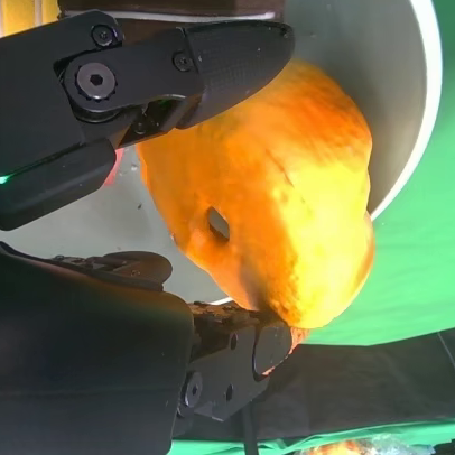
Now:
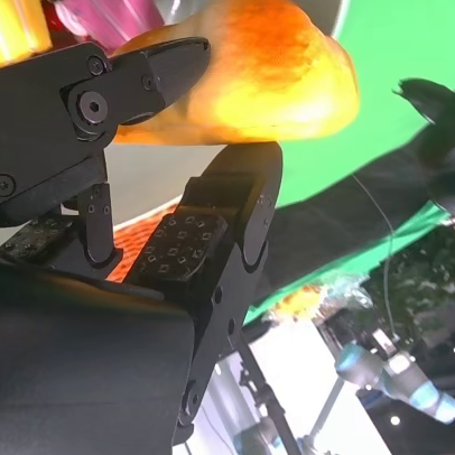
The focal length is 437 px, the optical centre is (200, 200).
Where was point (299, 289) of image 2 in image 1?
[342, 442]
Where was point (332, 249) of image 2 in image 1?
[392, 409]
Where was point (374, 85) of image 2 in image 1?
out of view
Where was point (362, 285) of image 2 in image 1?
out of view
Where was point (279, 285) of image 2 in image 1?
[320, 429]
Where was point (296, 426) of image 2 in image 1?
out of view
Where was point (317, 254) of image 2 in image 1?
[373, 409]
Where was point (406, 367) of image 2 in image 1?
out of view
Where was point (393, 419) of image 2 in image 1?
out of view
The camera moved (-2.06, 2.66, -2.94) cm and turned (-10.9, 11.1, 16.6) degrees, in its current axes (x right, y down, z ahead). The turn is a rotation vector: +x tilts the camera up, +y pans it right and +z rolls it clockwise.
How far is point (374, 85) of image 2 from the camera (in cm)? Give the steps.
Match in image 1: out of view, so can't triangulate
Depth by eye ≈ 46.8 cm
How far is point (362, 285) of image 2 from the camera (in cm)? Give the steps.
Match in image 1: out of view, so can't triangulate
Depth by eye ≈ 96.8 cm
